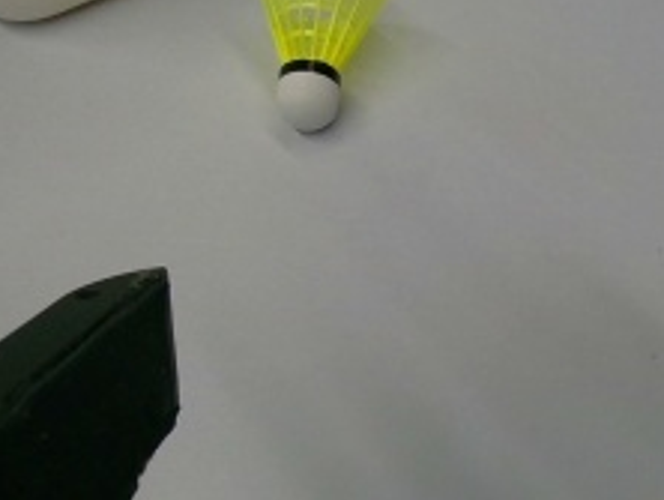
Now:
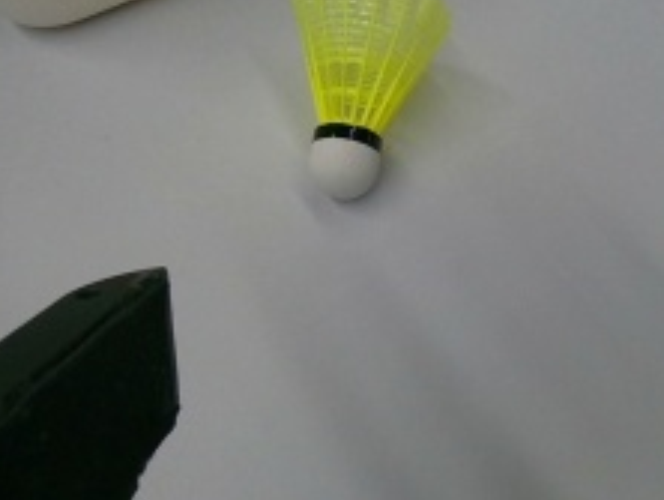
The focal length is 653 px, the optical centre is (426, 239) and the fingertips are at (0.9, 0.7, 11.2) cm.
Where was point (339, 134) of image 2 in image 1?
[301, 67]
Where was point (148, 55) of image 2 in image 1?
[124, 37]
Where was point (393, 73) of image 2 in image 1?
[345, 15]
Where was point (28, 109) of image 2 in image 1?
[16, 89]
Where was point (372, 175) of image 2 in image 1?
[333, 107]
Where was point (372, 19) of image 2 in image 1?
out of view
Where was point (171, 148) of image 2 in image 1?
[151, 107]
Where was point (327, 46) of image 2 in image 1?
out of view
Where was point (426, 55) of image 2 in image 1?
[373, 0]
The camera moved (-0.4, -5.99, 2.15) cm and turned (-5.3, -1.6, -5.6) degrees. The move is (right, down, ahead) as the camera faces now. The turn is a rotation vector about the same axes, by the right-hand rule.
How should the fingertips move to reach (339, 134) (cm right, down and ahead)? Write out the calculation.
In image 1: (301, 67)
Lens distortion: small
Corrected for the turn = (301, 67) rotated by (5.3, 1.6, 5.6) degrees = (337, -9)
Parallax in y = -9 − 134 = -143 px
Pixels from centre = -9 − 239 = -248 px
Depth = (focal length × move down − pixels from centre × move ahead) / parallax = (653 × (-5.99) − (-248) × 2.15) / (-143) = (-3911.47 − (-533.2)) / (-143) = -3378.27 / (-143) = 23.6 cm
Right of the camera = (x − centre x) × depth / focal length = (339 − 426) × 23.6 / 653 = -3.1 cm
Down from the camera = (y − centre y) × depth / focal length = (134 − 239) × 23.6 / 653 = -3.8 cm
Offset = (right, down, depth) − fingertips = (-3.1, -3.8, 23.6) − (0.9, 0.7, 11.2) = (-4.0, -4.5, 12.4) cm
Between the fingers? no
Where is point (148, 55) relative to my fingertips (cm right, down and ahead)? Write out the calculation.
In image 1: (124, 37)
Lens distortion: small
Corrected for the turn = (124, 37) rotated by (5.3, 1.6, 5.6) degrees = (160, -57)
Parallax in y = -57 − 55 = -112 px
Pixels from centre = -57 − 239 = -296 px
Depth = (focal length × move down − pixels from centre × move ahead) / parallax = (653 × (-5.99) − (-296) × 2.15) / (-112) = (-3911.47 − (-636.4)) / (-112) = -3275.07 / (-112) = 29.2 cm
Right of the camera ≈ -12.6 cm
Down from the camera ≈ -8.3 cm
Offset = (right, down, depth) − fingertips = (-12.6, -8.3, 29.2) − (0.9, 0.7, 11.2) = (-13.5, -9.0, 18.0) cm
Between the fingers? no
